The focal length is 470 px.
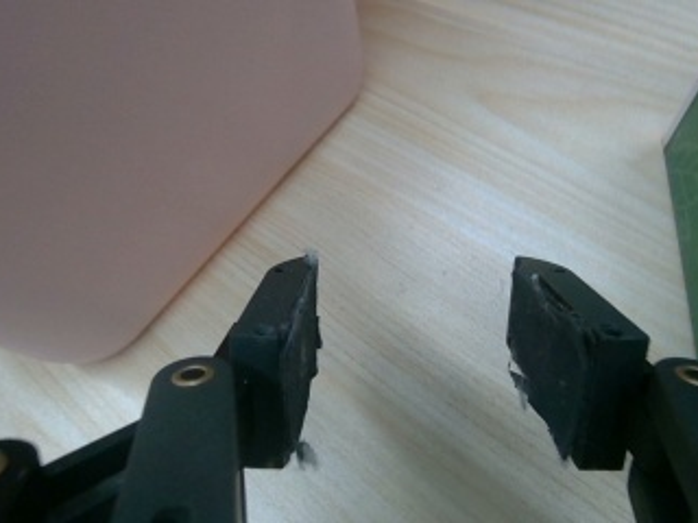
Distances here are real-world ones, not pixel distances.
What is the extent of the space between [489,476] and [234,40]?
4.96 inches

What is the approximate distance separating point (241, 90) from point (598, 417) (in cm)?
11.4

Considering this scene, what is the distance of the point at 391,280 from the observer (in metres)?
0.143

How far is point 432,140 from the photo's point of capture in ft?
0.540

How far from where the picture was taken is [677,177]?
5.30 inches

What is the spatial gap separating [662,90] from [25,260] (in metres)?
0.196

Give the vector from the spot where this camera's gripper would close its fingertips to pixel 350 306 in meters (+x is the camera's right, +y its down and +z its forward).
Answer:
(-0.014, 0.005, 0.030)

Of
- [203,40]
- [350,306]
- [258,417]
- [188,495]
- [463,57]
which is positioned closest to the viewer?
[188,495]

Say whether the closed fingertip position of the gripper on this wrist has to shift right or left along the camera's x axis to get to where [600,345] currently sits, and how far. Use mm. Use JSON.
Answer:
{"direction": "right", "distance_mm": 22}

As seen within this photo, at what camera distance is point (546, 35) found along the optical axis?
17.8 cm

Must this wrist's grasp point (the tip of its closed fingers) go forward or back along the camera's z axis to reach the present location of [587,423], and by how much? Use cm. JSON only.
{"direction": "back", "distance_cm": 4.0}

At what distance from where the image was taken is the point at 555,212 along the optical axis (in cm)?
14.4

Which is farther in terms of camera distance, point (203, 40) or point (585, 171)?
point (585, 171)

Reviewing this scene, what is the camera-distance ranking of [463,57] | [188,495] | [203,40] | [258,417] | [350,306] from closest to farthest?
[188,495] → [258,417] → [203,40] → [350,306] → [463,57]

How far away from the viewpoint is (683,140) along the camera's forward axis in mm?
132

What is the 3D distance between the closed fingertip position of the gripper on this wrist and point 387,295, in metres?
0.030

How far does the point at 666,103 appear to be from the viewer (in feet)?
0.508

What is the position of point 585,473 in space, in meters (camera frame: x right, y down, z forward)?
(0.057, 0.051, 0.111)

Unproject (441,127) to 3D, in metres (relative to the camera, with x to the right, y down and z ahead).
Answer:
(0.033, -0.048, 0.167)

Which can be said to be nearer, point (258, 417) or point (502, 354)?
point (258, 417)

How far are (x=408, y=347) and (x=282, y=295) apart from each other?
0.059 meters

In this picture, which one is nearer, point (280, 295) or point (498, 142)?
point (280, 295)

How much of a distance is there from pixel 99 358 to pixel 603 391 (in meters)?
0.133

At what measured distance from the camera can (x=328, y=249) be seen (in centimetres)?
15.2

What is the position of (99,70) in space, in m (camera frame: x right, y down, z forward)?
(-0.051, -0.039, 0.099)

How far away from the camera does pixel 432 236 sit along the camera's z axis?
0.147 meters

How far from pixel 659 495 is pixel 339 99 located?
0.471 feet
